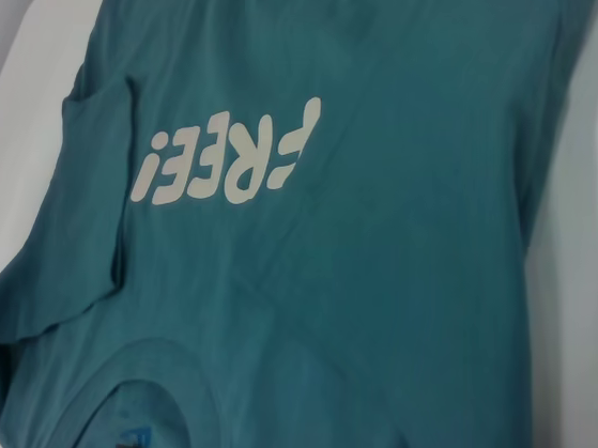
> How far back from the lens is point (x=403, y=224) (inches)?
10.4 inches
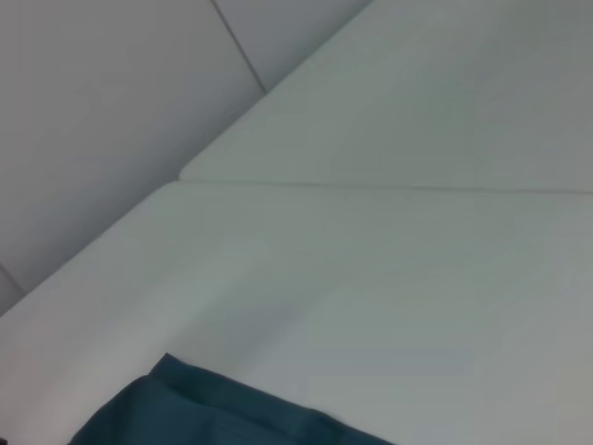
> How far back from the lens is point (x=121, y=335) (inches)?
26.1 inches
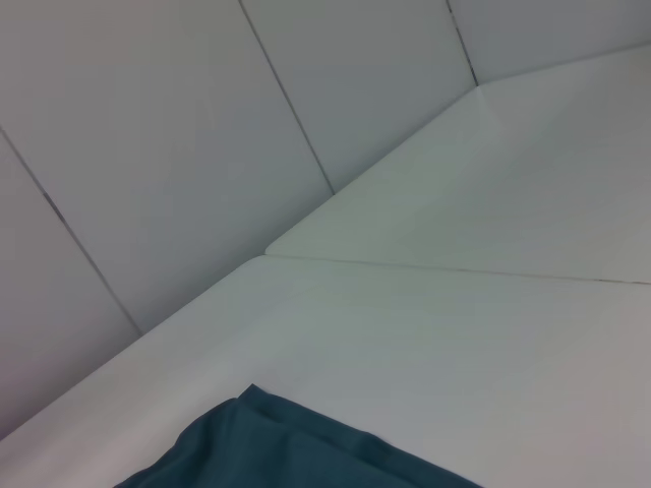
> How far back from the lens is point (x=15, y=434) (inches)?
30.5 inches
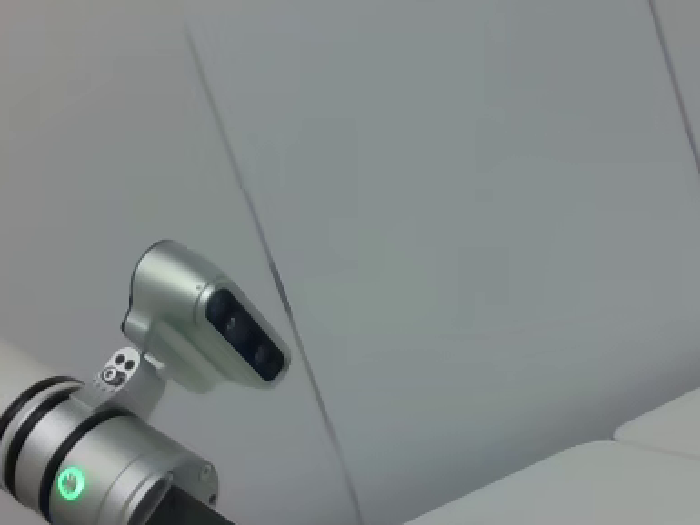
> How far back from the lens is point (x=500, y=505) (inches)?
32.5 inches
